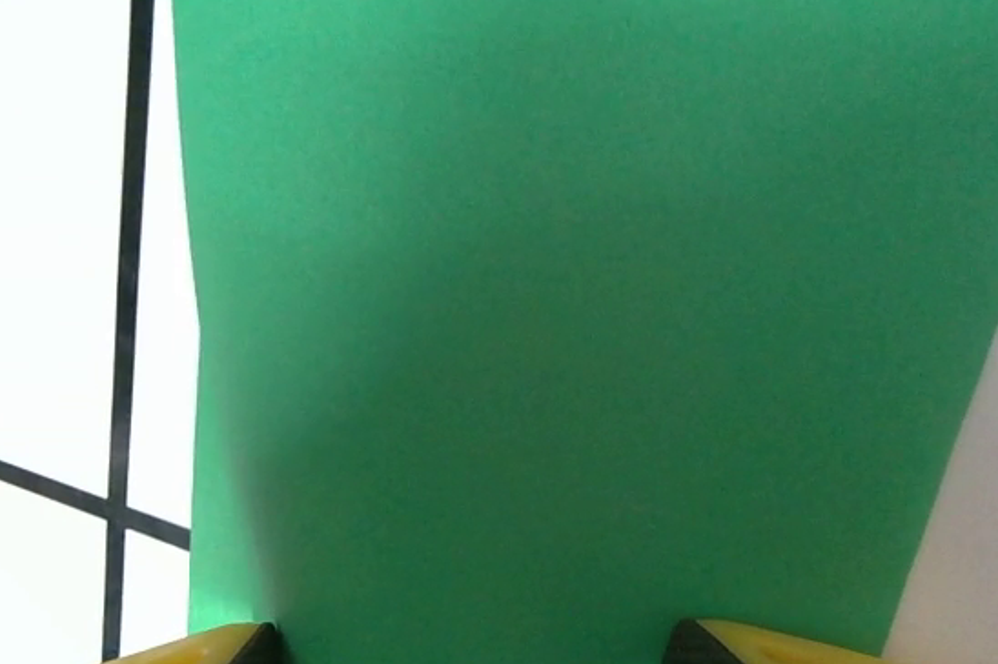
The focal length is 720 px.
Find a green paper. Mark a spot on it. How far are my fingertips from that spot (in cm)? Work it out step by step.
Where the fingertips would meet: at (481, 656), depth ≈ 9.3 cm
Green paper: at (609, 257), depth ≈ 8.2 cm
Forward = object depth - fingertip depth = 8.2 - 9.3 = -1.1 cm
Right of the fingertips ≈ 1.4 cm
Down from the fingertips ≈ -5.0 cm
Total distance = √(forward² + right² + down²) = √((-1.1)² + 1.4² + (-5.0)²) = 5.3 cm
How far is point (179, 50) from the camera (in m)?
0.093
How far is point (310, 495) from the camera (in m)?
0.099
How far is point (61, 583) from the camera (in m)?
0.125
